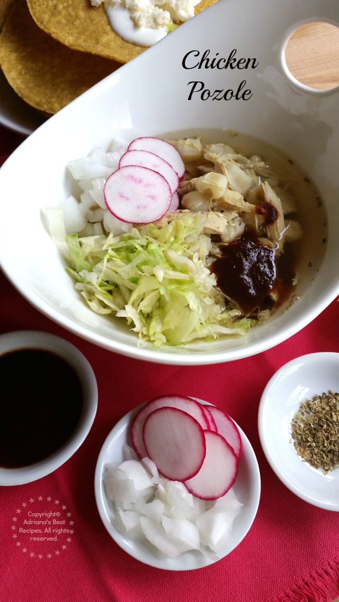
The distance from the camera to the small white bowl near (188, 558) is 357 millimetres.
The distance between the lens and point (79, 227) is 373 millimetres.
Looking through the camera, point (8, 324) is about 400 millimetres away.
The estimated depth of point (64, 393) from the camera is 385 millimetres.
